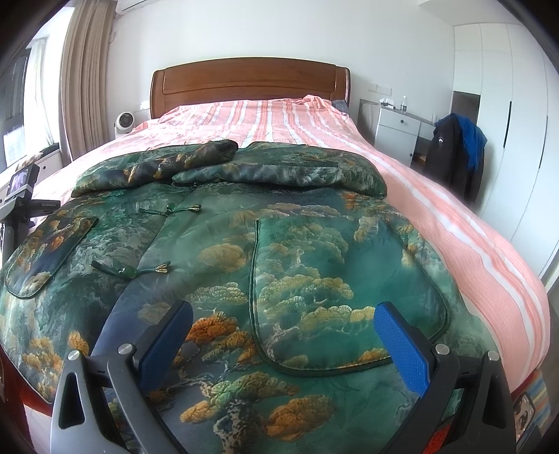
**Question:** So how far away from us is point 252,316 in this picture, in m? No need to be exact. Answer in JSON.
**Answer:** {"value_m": 0.12}

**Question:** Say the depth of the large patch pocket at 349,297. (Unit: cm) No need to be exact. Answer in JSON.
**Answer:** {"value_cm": 13}

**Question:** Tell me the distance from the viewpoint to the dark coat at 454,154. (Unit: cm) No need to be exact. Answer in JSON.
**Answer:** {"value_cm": 112}

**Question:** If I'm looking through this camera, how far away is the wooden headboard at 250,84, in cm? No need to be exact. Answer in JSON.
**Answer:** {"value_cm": 146}

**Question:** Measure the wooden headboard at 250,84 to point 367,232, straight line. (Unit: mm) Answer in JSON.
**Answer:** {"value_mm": 1866}

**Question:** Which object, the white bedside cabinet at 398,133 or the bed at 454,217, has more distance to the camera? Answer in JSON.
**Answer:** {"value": "white bedside cabinet"}

